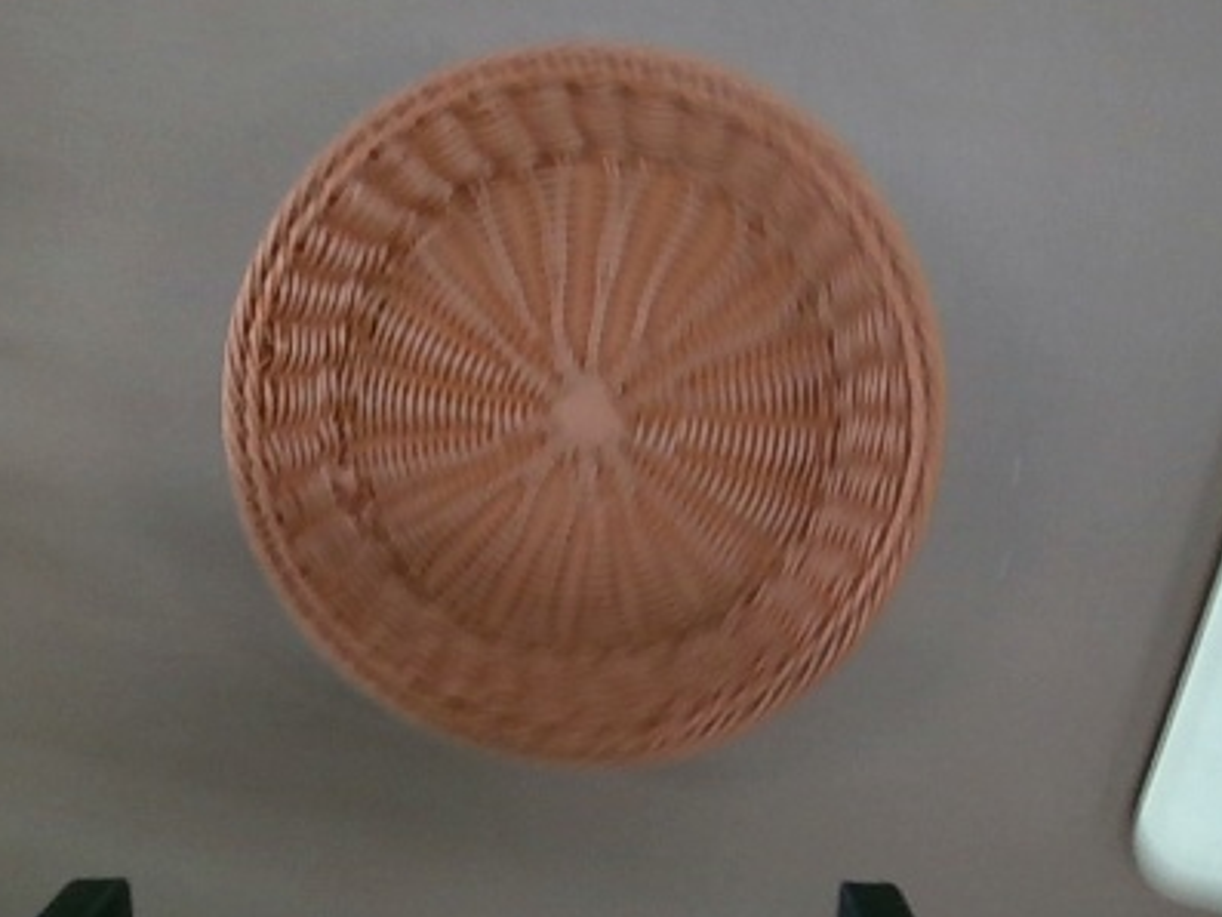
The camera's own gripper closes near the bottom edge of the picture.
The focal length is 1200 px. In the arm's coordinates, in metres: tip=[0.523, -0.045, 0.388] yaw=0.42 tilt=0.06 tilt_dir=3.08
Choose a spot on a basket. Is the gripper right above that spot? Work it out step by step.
Basket: pixel (583, 407)
Spot straight below the gripper: (595, 519)
Gap right in the picture ≈ -0.005 m
Gap up in the picture ≈ 0.049 m
Picture right, in the arm's axes = (cos(yaw), sin(yaw)) = (cos(0.42), sin(0.42)) = (0.913, 0.408)
Picture up, in the arm's axes = (-sin(yaw), cos(yaw)) = (-0.408, 0.913)
Move = gap right × picture right + gap up × picture up = -0.005 × (0.913, 0.408) + 0.049 × (-0.408, 0.913) = (-0.025, 0.043) m
New position = tip + move = (0.523, -0.045) + (-0.025, 0.043) = (0.498, -0.002) m
Distance to move = √((-0.025)² + 0.043²) = 0.050 m
Lined up (within 0.02 m)? 0.050 ≥ 0.02, so no
